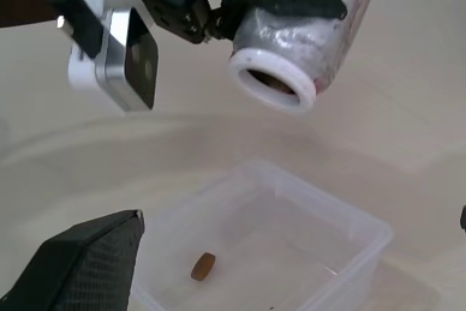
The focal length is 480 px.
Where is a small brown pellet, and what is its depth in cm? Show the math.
Position in the image: (207, 261)
Edge pixels: (194, 280), (212, 254)
Size in pixels = sqrt((212 - 194)**2 + (280 - 254)**2) = 32 px
Physical size ~ 1.7 cm
Depth = focal length * physical size / size in pixels = 480 * 1.7 / 32 = 25.5 cm
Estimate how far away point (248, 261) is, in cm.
27.7
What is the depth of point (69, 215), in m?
0.309
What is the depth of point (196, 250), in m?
0.285
